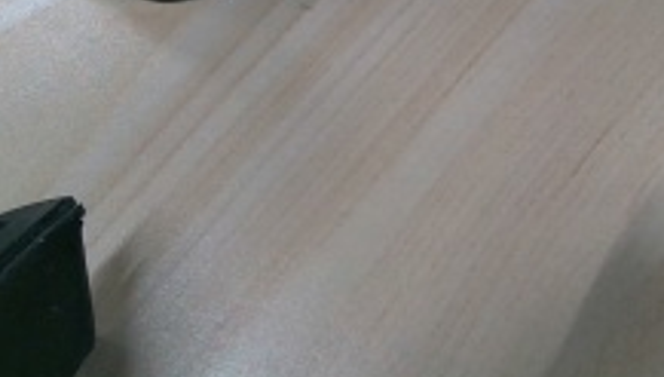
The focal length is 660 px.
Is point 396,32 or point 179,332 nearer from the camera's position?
point 179,332

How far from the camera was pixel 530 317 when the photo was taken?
0.322 ft

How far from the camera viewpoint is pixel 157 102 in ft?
0.377

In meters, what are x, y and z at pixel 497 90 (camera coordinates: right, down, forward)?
(0.029, -0.017, 0.115)

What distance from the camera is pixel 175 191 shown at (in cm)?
10.8

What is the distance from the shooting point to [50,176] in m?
0.109

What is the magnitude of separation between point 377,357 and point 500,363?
1.8 centimetres

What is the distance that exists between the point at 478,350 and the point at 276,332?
0.030 meters

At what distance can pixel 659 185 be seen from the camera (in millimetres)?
107

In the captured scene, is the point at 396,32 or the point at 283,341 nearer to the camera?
the point at 283,341

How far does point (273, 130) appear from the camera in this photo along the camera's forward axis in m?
0.112

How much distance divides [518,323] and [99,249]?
2.55 inches

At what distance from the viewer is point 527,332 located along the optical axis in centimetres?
9.7

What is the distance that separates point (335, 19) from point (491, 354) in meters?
0.065

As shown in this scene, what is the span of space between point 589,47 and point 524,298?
0.050 metres

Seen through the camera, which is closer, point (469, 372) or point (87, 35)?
point (469, 372)

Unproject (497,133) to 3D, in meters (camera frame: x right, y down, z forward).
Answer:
(0.028, -0.009, 0.112)

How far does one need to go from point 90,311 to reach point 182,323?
15mm

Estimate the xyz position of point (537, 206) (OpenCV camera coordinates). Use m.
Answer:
(0.033, 0.003, 0.106)

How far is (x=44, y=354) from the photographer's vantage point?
0.247 feet

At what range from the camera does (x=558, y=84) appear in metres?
0.116
